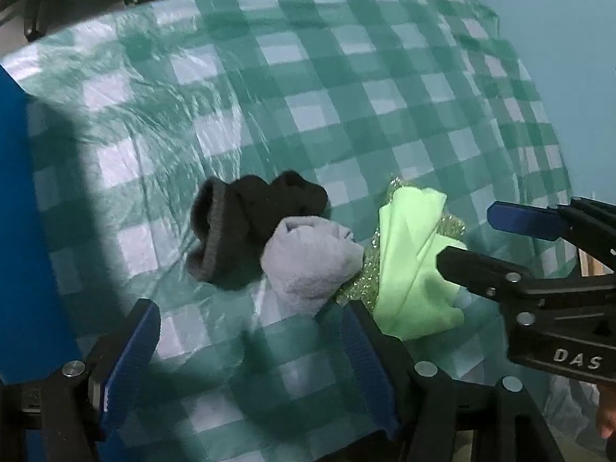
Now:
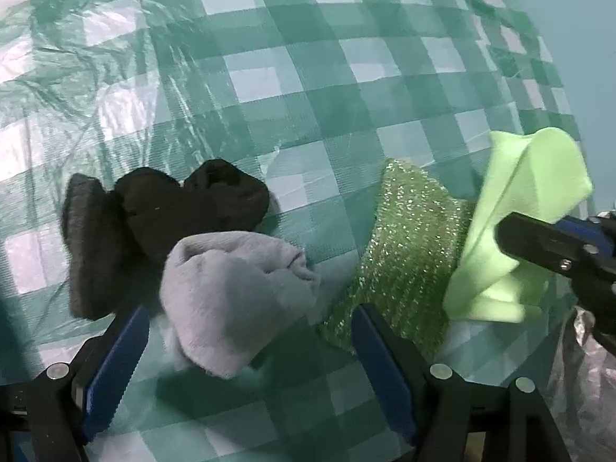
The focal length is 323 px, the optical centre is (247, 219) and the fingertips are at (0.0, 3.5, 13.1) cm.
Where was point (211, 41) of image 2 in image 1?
[274, 85]
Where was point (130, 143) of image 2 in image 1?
[224, 159]
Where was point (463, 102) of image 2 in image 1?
[453, 123]
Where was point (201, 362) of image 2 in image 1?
[294, 305]
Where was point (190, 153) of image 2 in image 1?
[268, 167]
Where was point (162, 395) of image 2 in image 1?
[247, 350]
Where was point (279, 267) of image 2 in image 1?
[340, 239]
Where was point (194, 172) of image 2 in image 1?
[275, 179]
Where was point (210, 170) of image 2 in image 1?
[287, 178]
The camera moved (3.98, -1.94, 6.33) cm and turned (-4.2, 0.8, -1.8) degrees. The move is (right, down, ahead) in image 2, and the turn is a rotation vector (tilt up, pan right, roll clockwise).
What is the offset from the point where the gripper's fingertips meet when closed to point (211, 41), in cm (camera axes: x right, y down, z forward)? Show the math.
Match in image 1: (274, 85)
Lens distortion: too large to triangulate
Estimated depth: about 15.5 cm
Right of the camera: about -1.9 cm
Down from the camera: about -9.6 cm
Offset = (right, down, depth) - fingertips = (-1.9, -9.6, 15.5) - (0.0, 3.5, 13.1) = (-1.9, -13.1, 2.4) cm
Is that point where the fingertips would close? no
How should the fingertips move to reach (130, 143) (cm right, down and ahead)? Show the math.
Match in image 1: (224, 159)
Lens distortion: too large to triangulate
Estimated depth: about 14.7 cm
Right of the camera: about -5.7 cm
Down from the camera: about -3.7 cm
Offset = (right, down, depth) - fingertips = (-5.7, -3.7, 14.7) - (0.0, 3.5, 13.1) = (-5.7, -7.2, 1.6) cm
Is that point where the fingertips would close? no
